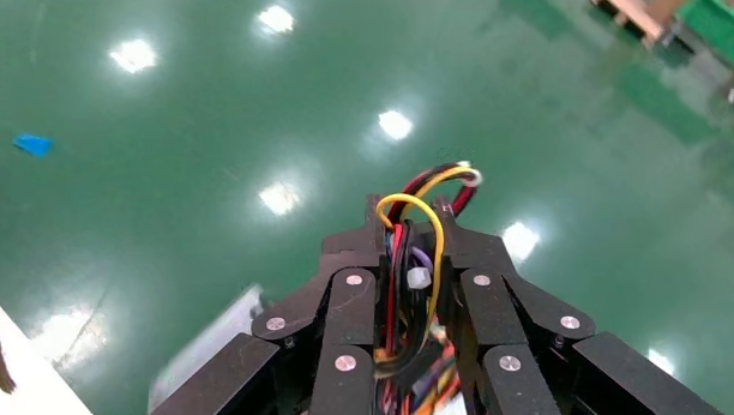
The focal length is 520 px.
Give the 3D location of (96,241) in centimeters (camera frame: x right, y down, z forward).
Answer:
(-72.6, 9.2, 140.7)

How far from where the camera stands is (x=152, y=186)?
159.2cm

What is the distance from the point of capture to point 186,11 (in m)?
2.17

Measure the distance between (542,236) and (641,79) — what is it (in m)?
2.98

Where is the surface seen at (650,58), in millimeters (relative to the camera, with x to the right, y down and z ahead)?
(2800, -1474, 5104)

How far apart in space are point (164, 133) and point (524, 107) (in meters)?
2.16

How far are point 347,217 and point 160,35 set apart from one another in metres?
1.01

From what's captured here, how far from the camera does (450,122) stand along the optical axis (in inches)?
103.09

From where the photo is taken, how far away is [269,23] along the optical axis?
7.845 ft

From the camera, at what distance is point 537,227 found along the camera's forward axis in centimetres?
243.7

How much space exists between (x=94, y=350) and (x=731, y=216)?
405.8 cm

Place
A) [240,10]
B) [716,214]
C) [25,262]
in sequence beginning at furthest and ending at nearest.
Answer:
1. [716,214]
2. [240,10]
3. [25,262]

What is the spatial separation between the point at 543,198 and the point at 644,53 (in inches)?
136.33

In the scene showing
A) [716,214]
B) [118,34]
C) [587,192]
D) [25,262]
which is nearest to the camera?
[25,262]

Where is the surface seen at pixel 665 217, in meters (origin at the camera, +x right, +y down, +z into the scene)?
(1.812, 0.062, 3.143)

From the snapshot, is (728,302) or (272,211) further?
(728,302)

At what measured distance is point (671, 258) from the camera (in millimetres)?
2874

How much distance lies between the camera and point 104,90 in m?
1.72

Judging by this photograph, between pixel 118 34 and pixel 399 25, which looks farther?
pixel 399 25

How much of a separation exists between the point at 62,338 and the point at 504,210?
180.1cm

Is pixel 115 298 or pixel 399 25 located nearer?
pixel 115 298

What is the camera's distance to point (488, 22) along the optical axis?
3654mm

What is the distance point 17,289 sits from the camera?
124.6cm
